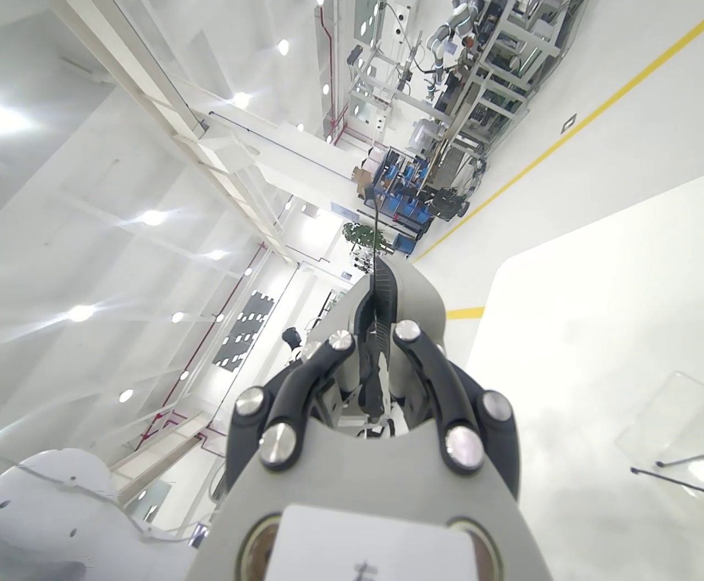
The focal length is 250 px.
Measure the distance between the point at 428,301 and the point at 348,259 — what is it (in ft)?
23.570

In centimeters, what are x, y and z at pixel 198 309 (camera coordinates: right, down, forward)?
(-429.3, 92.4, 602.0)

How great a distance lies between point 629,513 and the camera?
0.758 feet

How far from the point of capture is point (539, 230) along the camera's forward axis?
5.649 feet

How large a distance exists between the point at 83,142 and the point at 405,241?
5291 millimetres

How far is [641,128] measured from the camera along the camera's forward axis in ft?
4.206

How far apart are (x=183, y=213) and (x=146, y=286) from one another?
5.079 feet

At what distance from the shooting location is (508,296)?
0.586 m

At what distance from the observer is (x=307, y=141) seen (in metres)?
4.997

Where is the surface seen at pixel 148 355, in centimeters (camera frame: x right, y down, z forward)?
(-461.9, 170.8, 503.8)

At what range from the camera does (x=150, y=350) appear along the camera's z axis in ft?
16.662

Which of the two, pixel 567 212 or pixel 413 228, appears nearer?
pixel 567 212

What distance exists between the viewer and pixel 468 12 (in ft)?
9.284

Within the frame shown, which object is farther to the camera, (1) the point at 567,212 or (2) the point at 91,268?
(2) the point at 91,268

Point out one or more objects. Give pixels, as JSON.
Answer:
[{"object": "clear flat tray", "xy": [672, 423]}, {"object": "tie", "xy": [374, 230]}]

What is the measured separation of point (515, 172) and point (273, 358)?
6.970 metres

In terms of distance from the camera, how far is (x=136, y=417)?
5264 mm

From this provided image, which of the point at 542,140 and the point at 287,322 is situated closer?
the point at 542,140
